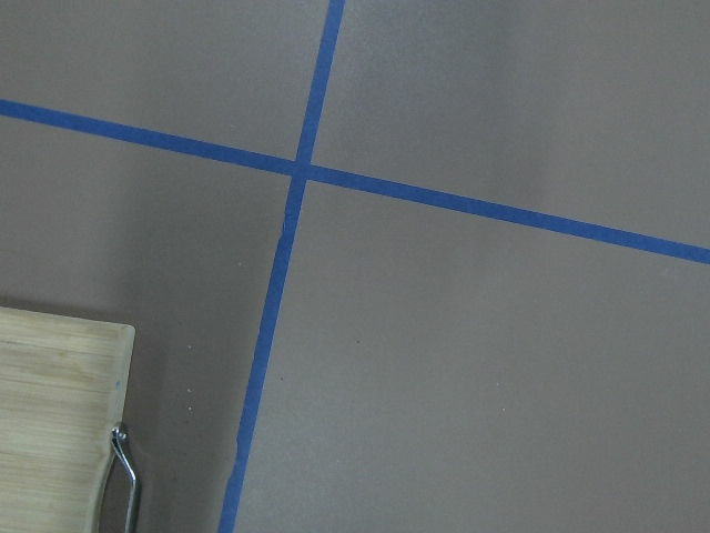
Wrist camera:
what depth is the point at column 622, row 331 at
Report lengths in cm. 35.7 centimetres
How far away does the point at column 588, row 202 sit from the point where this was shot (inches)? 14.0 inches
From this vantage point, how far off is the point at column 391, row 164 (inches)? 13.7 inches
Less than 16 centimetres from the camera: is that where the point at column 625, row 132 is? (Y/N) N
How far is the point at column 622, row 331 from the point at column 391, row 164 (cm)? 19.9 centimetres
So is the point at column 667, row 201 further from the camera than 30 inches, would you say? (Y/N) N
